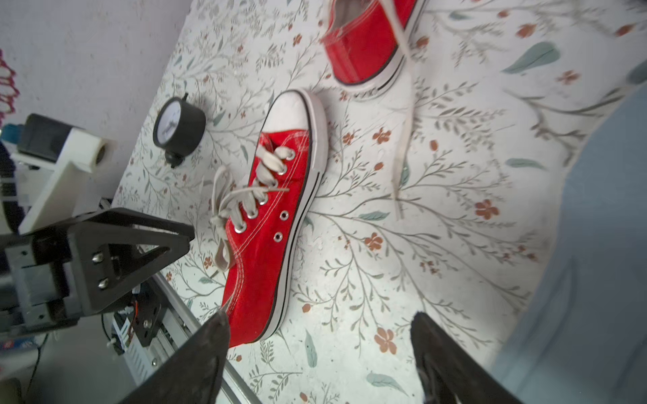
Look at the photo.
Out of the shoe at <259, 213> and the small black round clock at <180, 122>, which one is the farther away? the small black round clock
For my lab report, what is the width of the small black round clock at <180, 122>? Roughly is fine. 9 centimeters
